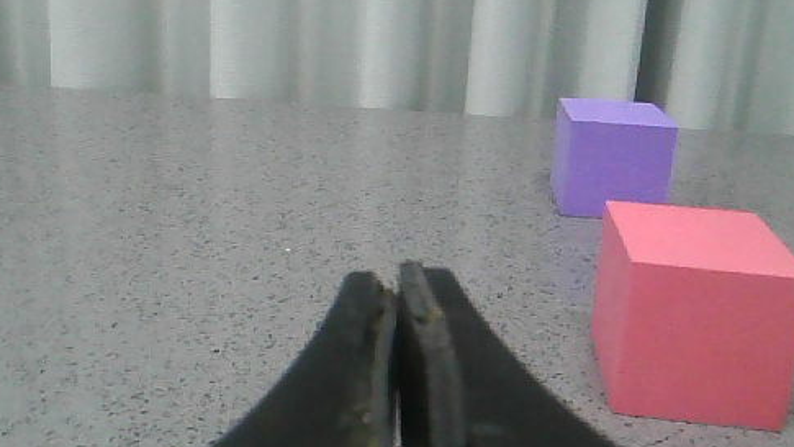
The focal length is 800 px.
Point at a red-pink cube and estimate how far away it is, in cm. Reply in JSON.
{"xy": [704, 295], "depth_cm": 27.7}
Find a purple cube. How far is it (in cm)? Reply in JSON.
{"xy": [613, 151], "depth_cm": 47.0}
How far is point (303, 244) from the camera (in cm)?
42.3
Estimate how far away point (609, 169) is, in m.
0.47
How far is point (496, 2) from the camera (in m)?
0.69
